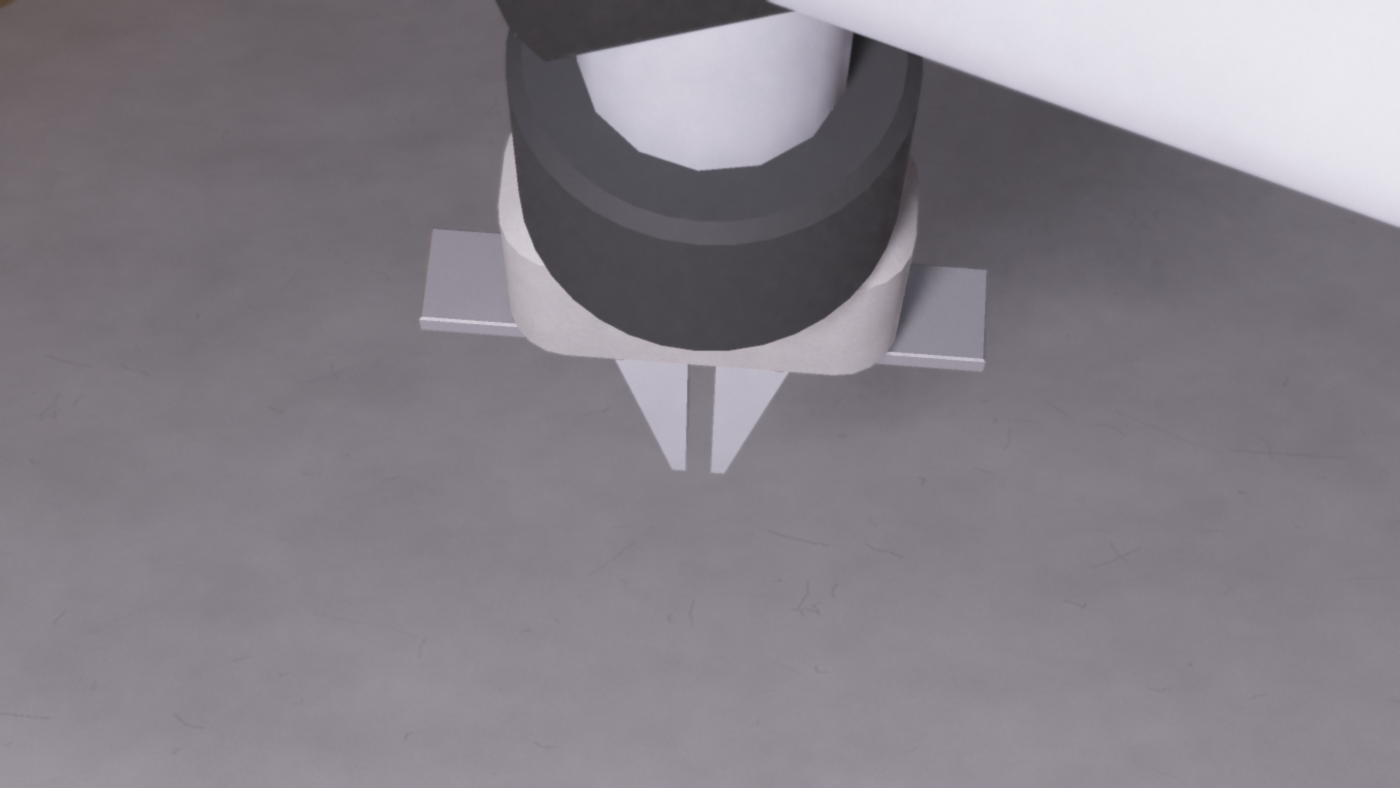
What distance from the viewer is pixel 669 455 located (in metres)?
0.629

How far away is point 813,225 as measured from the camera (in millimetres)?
451

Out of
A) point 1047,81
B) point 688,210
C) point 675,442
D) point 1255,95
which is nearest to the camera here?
point 1255,95

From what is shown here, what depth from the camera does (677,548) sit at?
0.857 metres

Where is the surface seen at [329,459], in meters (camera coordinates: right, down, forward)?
(-0.131, 0.023, 0.918)

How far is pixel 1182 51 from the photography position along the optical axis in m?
0.282

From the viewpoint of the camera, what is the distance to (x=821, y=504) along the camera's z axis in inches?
34.58

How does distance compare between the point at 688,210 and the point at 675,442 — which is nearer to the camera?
the point at 688,210

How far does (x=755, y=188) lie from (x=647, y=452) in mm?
468

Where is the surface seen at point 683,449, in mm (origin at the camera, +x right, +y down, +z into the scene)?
(-4, 13, 624)

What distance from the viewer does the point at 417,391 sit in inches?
37.79

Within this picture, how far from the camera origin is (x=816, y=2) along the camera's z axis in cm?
35.4

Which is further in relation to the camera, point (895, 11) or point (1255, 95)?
point (895, 11)

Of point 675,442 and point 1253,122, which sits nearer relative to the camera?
point 1253,122

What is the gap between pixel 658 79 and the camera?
1.400 feet

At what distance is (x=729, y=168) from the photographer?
1.480ft

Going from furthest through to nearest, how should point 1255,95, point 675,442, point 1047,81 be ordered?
point 675,442
point 1047,81
point 1255,95

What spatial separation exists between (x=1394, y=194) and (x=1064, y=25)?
0.050m

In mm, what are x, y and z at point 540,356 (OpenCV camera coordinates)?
(-60, -14, 980)

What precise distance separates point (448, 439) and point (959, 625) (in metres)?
0.214

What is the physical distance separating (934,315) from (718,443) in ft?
0.277

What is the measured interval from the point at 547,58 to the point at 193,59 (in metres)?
0.910

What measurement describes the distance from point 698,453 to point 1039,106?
34.0 centimetres
